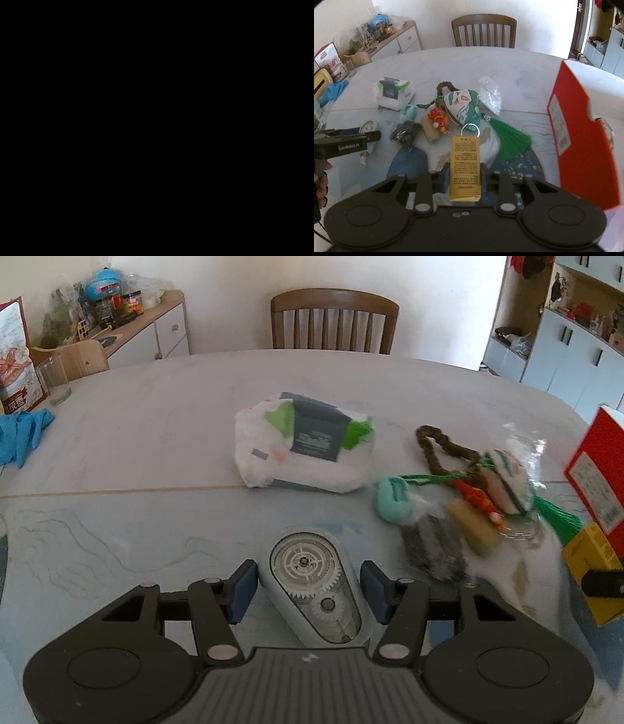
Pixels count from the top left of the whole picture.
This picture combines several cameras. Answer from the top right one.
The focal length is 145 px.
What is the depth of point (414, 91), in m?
0.305
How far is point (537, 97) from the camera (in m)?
0.276
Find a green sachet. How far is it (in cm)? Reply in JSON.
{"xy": [463, 104], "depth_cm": 22.2}
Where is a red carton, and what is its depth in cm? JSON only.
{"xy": [579, 136], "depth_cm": 13.7}
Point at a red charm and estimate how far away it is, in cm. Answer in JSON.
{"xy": [439, 120], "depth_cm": 23.4}
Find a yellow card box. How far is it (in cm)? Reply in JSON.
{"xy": [465, 166], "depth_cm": 13.0}
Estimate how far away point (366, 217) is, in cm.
4.1
